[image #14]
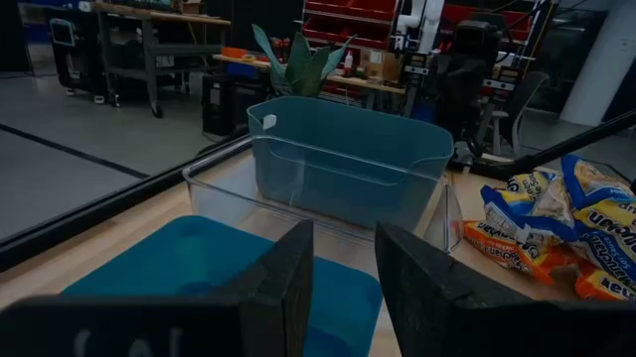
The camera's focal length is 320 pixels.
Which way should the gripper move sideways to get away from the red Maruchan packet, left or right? Left
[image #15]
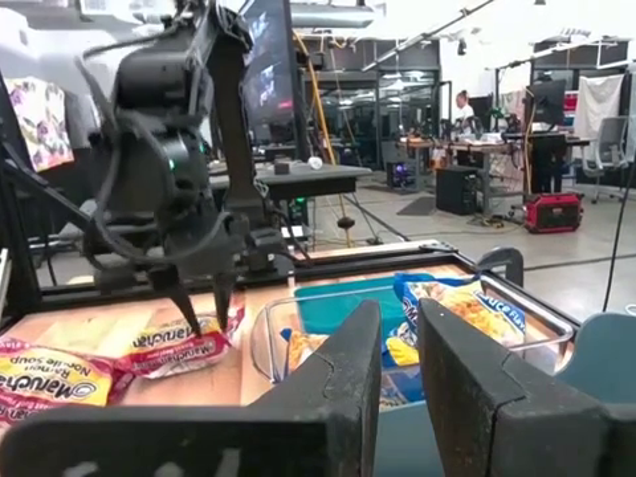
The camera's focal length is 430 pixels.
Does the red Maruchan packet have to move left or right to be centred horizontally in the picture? Right
